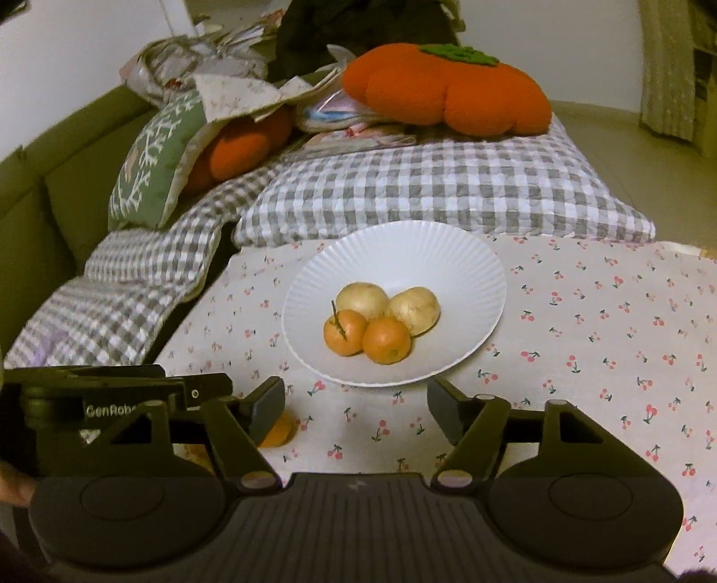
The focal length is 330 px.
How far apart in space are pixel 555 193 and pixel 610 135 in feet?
5.916

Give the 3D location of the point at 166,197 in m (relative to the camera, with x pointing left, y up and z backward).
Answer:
(0.331, 0.186, -0.492)

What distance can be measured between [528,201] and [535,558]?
40.0 centimetres

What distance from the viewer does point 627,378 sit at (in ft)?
0.702

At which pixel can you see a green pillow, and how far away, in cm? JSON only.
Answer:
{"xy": [152, 166], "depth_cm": 47.5}

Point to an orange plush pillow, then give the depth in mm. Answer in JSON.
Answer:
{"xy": [443, 89], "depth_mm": 390}

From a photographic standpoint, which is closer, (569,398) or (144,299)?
(569,398)

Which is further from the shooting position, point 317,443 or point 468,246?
point 468,246

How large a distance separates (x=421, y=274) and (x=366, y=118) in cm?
38.9

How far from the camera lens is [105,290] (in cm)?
48.2

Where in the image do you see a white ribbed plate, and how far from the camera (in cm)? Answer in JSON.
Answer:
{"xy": [470, 278], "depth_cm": 30.5}

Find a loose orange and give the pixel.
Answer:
[280,431]

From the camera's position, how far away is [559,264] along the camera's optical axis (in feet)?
1.042

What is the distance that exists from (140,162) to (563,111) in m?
2.299

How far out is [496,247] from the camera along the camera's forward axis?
0.360 meters

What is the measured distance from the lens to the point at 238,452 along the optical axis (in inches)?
2.56

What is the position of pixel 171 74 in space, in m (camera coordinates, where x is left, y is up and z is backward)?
(0.566, 0.706, -0.721)

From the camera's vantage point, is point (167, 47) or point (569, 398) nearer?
point (569, 398)

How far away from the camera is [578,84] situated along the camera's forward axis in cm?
141.1

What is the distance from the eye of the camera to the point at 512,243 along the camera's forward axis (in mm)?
357

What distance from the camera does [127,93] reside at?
0.693 meters
